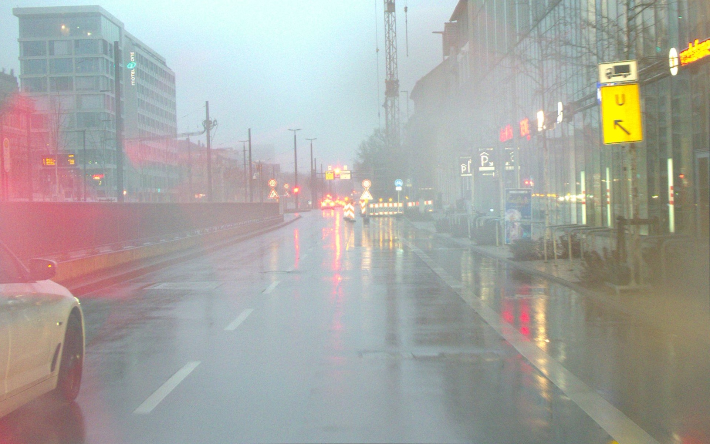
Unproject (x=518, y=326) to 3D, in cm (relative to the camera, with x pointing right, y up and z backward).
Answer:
(255, -167, -1948)

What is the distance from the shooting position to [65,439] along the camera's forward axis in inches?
305

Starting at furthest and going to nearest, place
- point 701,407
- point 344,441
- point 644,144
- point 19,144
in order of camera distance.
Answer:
1. point 19,144
2. point 644,144
3. point 701,407
4. point 344,441

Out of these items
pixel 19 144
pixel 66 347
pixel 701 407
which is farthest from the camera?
pixel 19 144

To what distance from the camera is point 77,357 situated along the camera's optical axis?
911 cm

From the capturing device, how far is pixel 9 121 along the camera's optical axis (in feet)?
138

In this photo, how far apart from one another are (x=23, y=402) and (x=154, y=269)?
18613 mm

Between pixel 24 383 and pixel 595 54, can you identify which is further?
pixel 595 54

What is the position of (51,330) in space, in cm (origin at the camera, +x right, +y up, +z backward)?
(-201, -75, -847)

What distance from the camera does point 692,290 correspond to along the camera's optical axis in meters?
19.2

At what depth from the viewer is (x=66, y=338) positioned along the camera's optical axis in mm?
8867

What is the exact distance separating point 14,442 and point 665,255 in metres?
13.7

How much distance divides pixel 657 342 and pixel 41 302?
1288cm

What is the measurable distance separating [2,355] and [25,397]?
75 cm

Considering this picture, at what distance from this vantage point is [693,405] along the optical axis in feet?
62.5

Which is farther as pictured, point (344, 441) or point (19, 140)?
point (19, 140)

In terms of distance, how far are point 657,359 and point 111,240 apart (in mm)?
11270

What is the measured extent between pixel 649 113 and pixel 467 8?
3208mm

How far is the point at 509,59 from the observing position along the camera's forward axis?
19.6 m

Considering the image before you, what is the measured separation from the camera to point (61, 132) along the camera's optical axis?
51.4 m

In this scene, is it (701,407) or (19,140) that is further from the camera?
(19,140)

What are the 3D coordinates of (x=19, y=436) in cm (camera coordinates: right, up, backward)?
(-200, -130, -758)

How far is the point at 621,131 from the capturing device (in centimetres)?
1941
